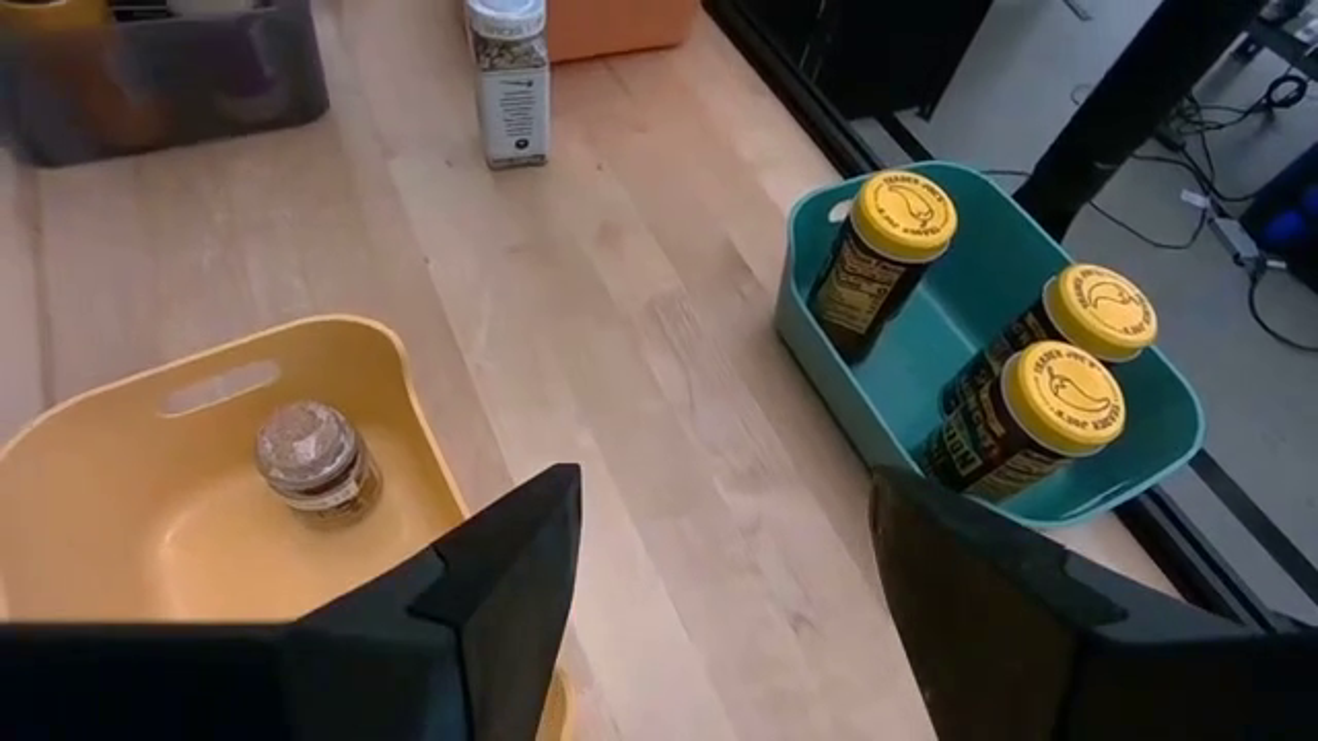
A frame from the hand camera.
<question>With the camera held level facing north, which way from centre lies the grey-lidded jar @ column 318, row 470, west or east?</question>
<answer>West</answer>
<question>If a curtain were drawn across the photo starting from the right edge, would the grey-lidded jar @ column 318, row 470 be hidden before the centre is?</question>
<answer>No</answer>
